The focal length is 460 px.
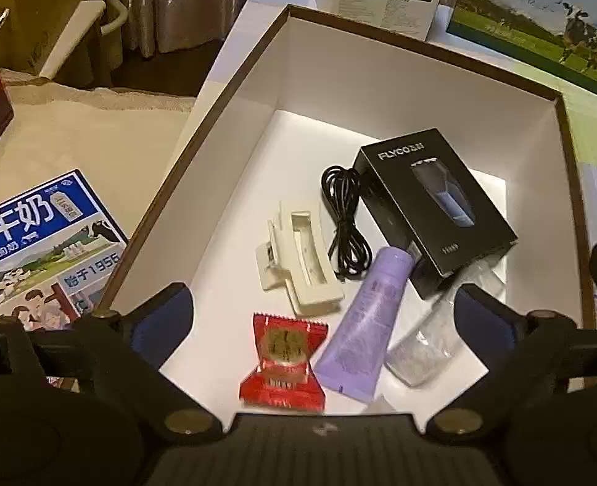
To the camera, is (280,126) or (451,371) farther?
(280,126)

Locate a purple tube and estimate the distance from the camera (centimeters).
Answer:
(365, 329), 30.6 centimeters

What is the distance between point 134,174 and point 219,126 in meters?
0.469

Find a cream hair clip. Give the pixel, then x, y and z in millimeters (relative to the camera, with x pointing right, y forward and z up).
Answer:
(303, 258), at (4, 323, -11)

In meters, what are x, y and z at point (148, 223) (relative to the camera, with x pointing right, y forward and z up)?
(-0.075, 0.222, 0.008)

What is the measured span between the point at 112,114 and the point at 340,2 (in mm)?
490

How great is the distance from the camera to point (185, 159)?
24.3cm

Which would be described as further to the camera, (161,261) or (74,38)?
(74,38)

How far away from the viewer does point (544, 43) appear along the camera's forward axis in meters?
0.503

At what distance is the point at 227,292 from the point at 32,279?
299 millimetres

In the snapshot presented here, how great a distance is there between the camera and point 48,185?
564mm

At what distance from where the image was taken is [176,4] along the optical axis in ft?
4.643

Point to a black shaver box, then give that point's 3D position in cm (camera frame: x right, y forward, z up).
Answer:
(436, 212), at (10.2, 33.1, 2.2)

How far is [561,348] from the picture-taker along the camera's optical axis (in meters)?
0.079

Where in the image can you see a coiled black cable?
(345, 218)

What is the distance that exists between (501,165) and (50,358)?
1.347 ft

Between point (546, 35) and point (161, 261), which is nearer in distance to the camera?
point (161, 261)

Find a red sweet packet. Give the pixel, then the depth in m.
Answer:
[283, 363], 0.275 m

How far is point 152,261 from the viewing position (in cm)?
23.8

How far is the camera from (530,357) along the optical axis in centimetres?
7.8

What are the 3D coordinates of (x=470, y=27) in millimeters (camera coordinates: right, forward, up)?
(227, 529, 281)

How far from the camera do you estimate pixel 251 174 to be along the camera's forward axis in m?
0.384
